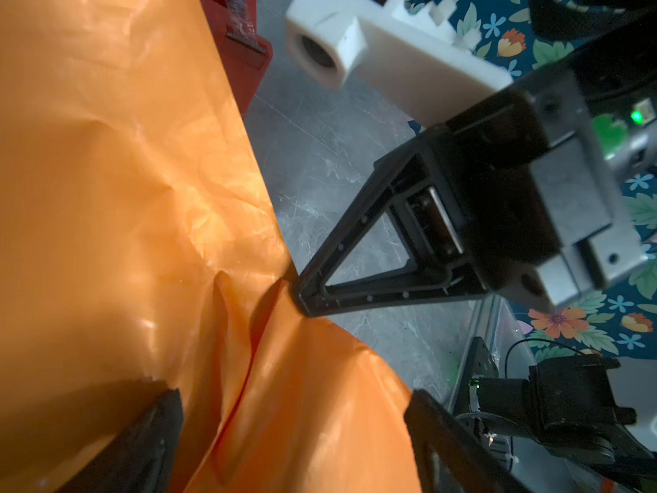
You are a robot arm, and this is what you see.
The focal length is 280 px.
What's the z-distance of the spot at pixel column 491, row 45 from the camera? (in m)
~0.511 m

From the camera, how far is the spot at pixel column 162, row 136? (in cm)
~9.3 cm

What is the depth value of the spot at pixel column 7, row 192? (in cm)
~6.0 cm

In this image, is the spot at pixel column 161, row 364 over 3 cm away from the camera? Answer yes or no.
yes

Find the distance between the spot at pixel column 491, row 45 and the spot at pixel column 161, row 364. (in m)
~0.648 m

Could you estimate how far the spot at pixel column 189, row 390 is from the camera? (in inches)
~3.7 in

